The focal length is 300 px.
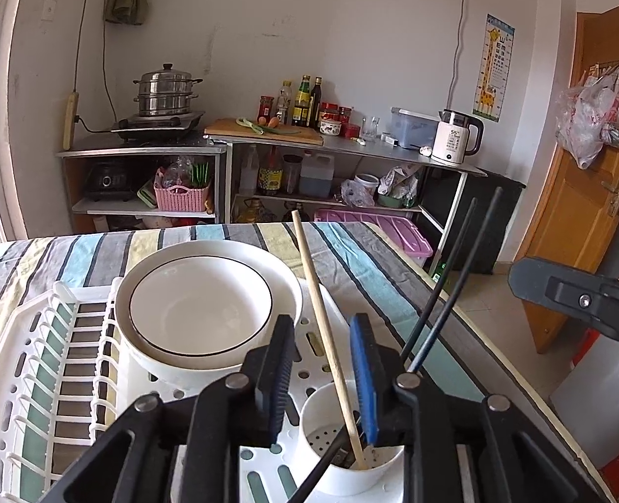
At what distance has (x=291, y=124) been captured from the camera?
1.386m

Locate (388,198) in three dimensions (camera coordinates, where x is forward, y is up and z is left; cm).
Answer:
(151.7, 27.3, -40.8)

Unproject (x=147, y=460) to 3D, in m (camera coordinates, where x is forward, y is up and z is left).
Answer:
(0.050, -0.049, 0.038)

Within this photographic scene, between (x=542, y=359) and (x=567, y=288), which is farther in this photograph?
(x=542, y=359)

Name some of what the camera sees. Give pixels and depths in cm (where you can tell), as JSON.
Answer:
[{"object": "desk", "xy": [374, 261], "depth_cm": 44.8}, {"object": "pale wooden chopstick", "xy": [324, 329]}, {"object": "white drying rack", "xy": [30, 378]}]

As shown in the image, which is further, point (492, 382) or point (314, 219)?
point (314, 219)

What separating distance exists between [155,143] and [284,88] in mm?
681

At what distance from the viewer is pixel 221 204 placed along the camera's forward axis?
44.58 inches

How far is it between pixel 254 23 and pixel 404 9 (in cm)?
77.6

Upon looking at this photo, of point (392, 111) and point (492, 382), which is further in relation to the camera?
point (392, 111)

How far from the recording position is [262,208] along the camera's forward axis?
152.6 cm

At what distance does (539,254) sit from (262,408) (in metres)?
2.053

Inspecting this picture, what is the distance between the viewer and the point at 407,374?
0.257 feet

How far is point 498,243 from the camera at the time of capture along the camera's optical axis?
1.737 metres

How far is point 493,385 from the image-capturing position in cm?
26.2

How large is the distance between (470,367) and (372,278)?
183mm

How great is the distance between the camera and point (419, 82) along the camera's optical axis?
135.9 centimetres

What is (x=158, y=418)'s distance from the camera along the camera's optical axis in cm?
6.5
